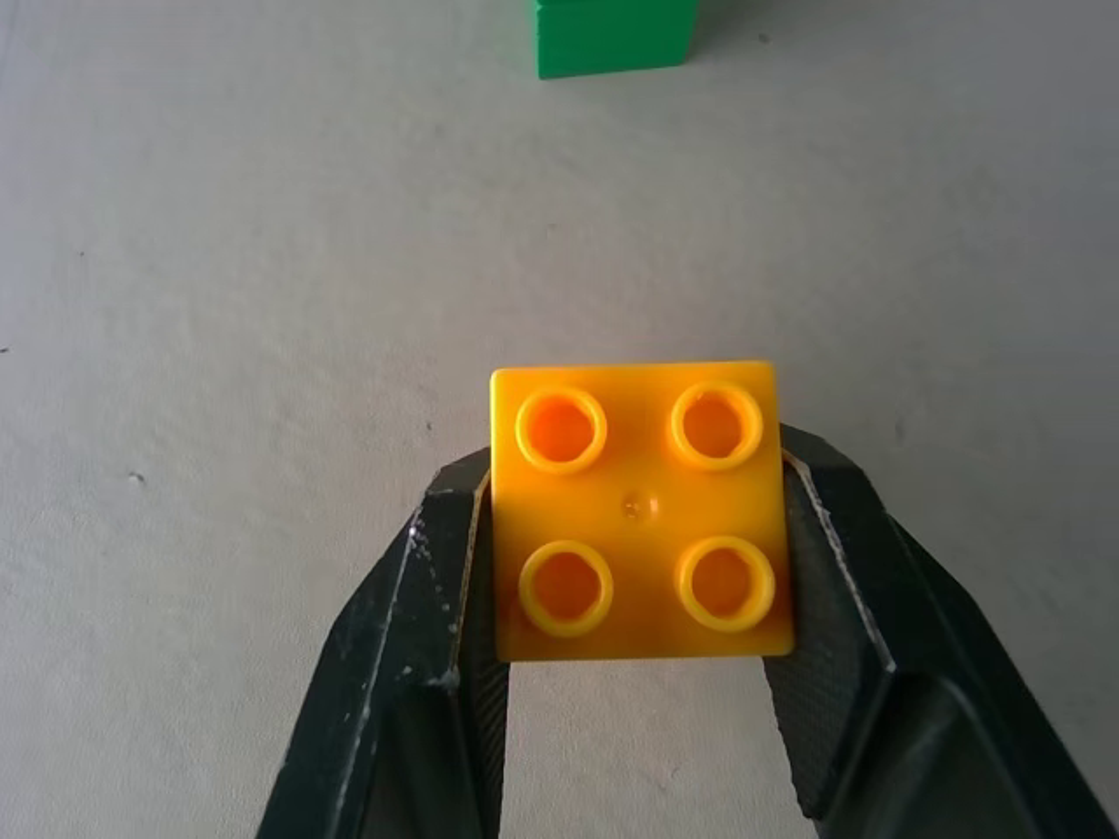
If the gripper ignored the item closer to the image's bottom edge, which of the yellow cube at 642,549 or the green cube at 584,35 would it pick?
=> the green cube
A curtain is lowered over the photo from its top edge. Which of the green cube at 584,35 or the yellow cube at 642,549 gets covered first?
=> the green cube
